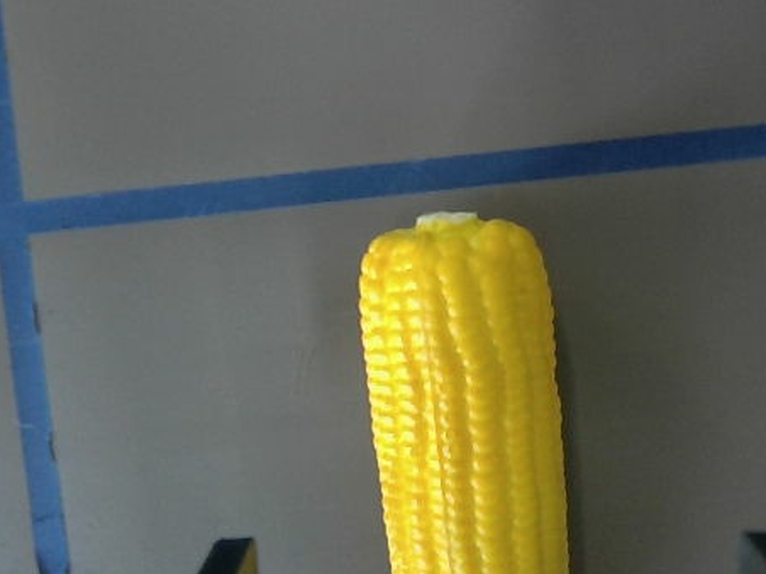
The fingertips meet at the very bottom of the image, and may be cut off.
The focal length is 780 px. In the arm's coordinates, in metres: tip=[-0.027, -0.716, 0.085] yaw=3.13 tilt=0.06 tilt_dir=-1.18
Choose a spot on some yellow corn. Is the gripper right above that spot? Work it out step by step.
Yellow corn: pixel (456, 307)
Spot straight below the gripper: (482, 493)
Offset right in the image ≈ -0.006 m
Offset up in the image ≈ 0.047 m
Image right, in the arm's axes = (cos(yaw), sin(yaw)) = (cos(3.13), sin(3.13)) = (-1.000, 0.012)
Image up, in the arm's axes = (-sin(yaw), cos(yaw)) = (-0.012, -1.000)
Move = offset right × image right + offset up × image up = -0.006 × (-1.000, 0.012) + 0.047 × (-0.012, -1.000) = (0.005, -0.047) m
Goal = tip + move = (-0.027, -0.716) + (0.005, -0.047) = (-0.022, -0.763) m
Distance to move = √(0.005² + (-0.047)²) = 0.047 m
Lined up (within 0.02 m)? 0.047 ≥ 0.02, so no
